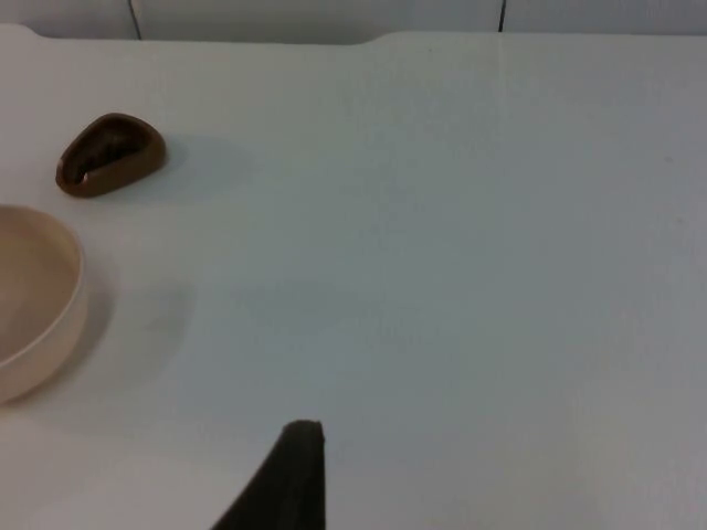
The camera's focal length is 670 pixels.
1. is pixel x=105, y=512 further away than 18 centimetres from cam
Yes
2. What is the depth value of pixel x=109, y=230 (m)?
0.543
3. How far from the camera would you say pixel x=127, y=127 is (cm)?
58.2
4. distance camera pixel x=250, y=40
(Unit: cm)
75.1
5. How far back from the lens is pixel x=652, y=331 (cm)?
46.2
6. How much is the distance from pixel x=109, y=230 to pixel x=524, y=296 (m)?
0.327
